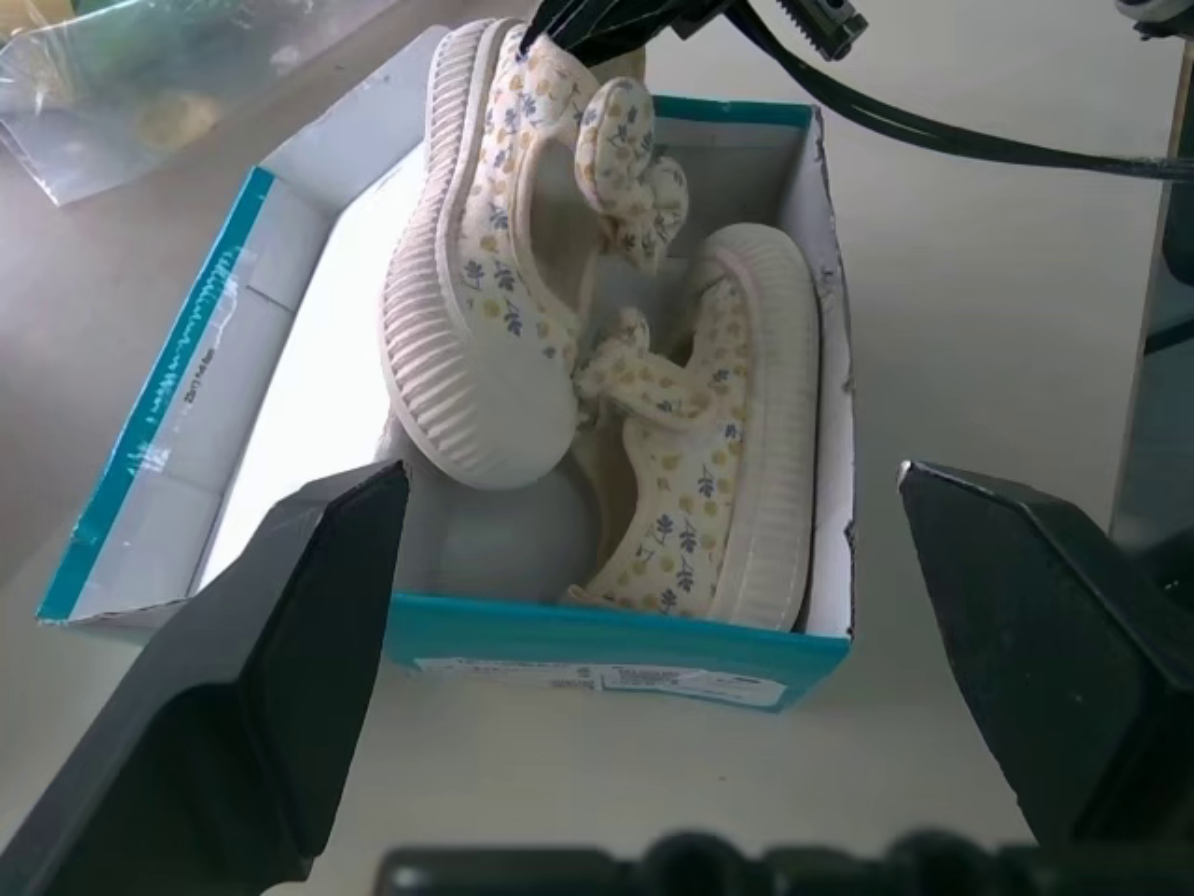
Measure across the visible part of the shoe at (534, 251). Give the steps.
Actual span ≈ 12.3 cm
Edge pixels: (483, 489), (576, 60)
Span in pixels = √((576 − 483)² + (489 − 60)²) = 439 px
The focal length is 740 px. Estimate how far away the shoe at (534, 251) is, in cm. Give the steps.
Distance = focal length × actual span / span in pixels = 740 × 12.3 / 439 = 20.7 cm
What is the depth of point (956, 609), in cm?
8.7
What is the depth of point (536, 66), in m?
0.205
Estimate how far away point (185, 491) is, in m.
0.239
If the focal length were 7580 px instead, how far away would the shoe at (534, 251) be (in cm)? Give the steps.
Distance = focal length × actual span / span in pixels = 7580 × 12.3 / 439 = 212.4 cm
